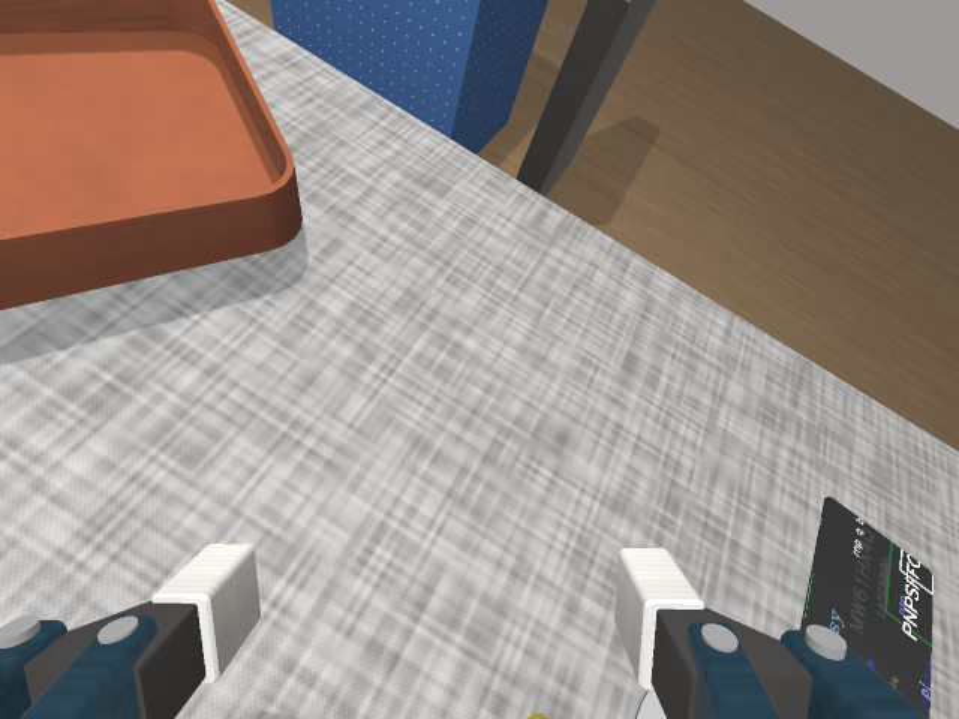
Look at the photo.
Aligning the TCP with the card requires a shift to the right.
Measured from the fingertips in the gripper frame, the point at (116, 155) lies 13.6 centimeters to the left, 11.1 centimeters up and 9.8 centimeters forward.
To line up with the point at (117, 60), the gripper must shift left.
